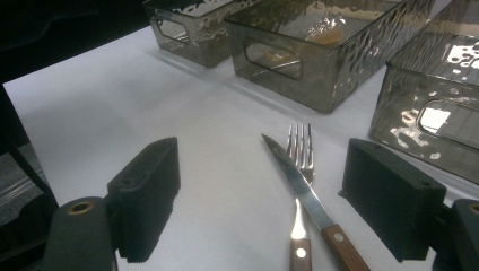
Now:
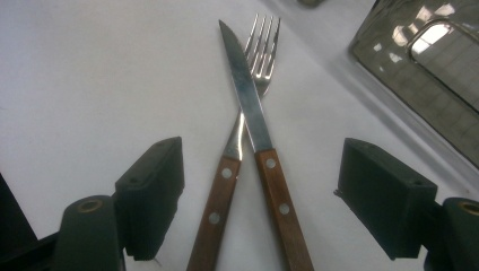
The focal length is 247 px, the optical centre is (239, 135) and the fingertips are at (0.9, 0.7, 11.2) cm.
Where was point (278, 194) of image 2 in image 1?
[354, 264]
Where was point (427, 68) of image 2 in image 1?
[442, 135]
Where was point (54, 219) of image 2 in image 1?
out of view
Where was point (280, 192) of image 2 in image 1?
[356, 262]
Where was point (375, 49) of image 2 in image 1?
[391, 131]
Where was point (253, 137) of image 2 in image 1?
[314, 217]
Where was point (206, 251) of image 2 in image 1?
out of view
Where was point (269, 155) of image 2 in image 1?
[334, 230]
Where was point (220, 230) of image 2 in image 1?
out of view
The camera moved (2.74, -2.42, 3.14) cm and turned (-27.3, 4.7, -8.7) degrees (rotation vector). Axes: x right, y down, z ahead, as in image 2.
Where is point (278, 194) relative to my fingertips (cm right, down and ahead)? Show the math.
In image 1: (354, 264)
Lens distortion: small
With the camera's turn undone = (354, 264) rotated by (27.3, -4.7, 8.7) degrees = (308, 147)
Disparity in y = 147 - 194 = -47 px
Pixels from centre = 147 - 135 = 12 px
Depth = (focal length * move down - pixels from centre * move ahead) / disparity = (247 * (-2.42) - 12 * 3.14) / (-47) = (-597.74 - 37.68) / (-47) = -635.42 / (-47) = 13.5 cm
Right of the camera = (x - centre x) * depth / focal length = (278 - 239) * 13.5 / 247 = 2.1 cm
Down from the camera = (y - centre y) * depth / focal length = (194 - 135) * 13.5 / 247 = 3.2 cm
Offset = (right, down, depth) - fingertips = (2.1, 3.2, 13.5) - (0.9, 0.7, 11.2) = (1.2, 2.5, 2.3) cm
Between the fingers? no
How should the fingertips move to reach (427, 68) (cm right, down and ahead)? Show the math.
In image 1: (442, 135)
Lens distortion: small, but the parallax is too slight for a reliable depth
Depth by eye ~ 14.7 cm
Right of the camera ~ 11.4 cm
Down from the camera ~ -4.1 cm
Offset = (right, down, depth) - fingertips = (11.4, -4.1, 14.7) - (0.9, 0.7, 11.2) = (10.5, -4.8, 3.5) cm
Between the fingers? no
